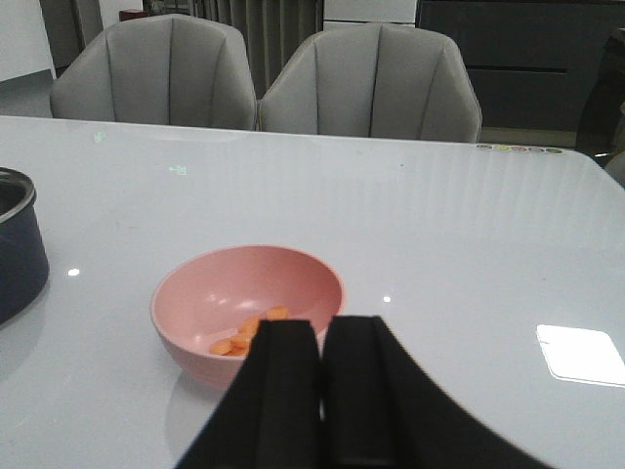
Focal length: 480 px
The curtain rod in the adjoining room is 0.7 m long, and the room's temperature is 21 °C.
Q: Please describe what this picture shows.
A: The picture shows a glossy white table bearing a pink bowl with small orange pieces inside and a dark round vessel at the left edge, with grey upholstered chairs behind it and dark gripper fingers in the foreground.
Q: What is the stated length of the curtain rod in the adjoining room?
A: 0.7 m
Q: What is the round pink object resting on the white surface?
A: It is a pink bowl.
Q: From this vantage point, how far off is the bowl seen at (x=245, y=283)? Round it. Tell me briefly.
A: The depth is 41cm.
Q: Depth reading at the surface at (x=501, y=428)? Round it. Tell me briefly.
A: 32cm from the camera.
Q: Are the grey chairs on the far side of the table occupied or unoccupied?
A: They are unoccupied.
